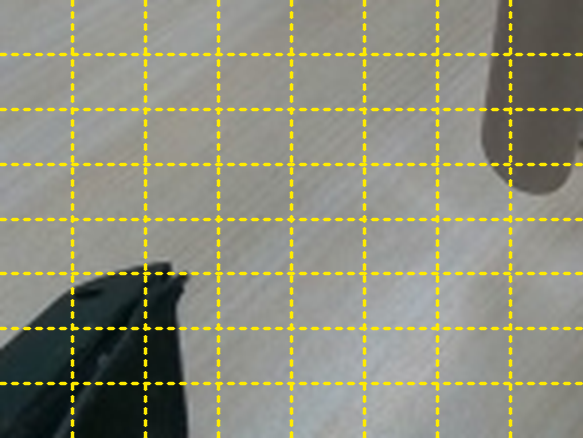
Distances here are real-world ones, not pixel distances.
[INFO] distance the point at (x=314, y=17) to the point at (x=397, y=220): 6.8 centimetres
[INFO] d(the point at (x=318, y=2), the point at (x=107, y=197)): 7.6 centimetres
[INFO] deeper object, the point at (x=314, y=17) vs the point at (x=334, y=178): the point at (x=314, y=17)
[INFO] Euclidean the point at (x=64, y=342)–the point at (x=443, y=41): 14.9 centimetres
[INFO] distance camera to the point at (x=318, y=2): 22.1 centimetres
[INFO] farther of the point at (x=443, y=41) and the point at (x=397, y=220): the point at (x=443, y=41)
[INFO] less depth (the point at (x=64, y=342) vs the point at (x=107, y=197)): the point at (x=64, y=342)
